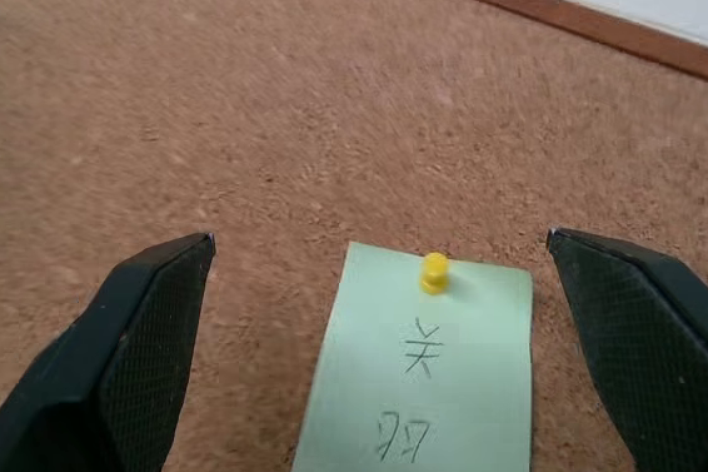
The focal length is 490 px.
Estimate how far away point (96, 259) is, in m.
0.14
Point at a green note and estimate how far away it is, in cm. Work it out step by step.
Pixel: (418, 415)
Endpoints: (315, 372), (530, 376)
Size in the image = √((530 − 315)² + (376 − 372)²) = 215 px
True size ≈ 5.2 cm
Depth = focal length × true size ÷ size in the image = 490 × 5.2 ÷ 215 = 11.9 cm
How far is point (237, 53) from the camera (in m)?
0.20
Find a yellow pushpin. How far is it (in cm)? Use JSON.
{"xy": [434, 264], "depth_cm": 12.6}
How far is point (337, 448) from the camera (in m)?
0.11
